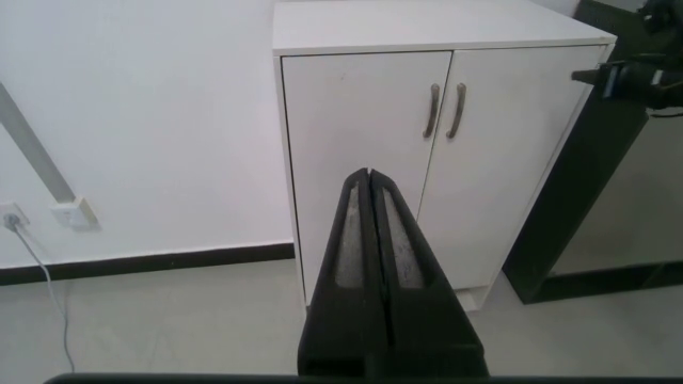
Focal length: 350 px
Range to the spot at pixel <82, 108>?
approximately 78.9 cm
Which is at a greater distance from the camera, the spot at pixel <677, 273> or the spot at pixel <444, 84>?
the spot at pixel <677, 273>
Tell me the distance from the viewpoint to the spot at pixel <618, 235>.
approximately 92.7 cm
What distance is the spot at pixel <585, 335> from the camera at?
approximately 105.1 cm
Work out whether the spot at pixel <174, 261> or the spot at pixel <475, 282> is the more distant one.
the spot at pixel <174, 261>
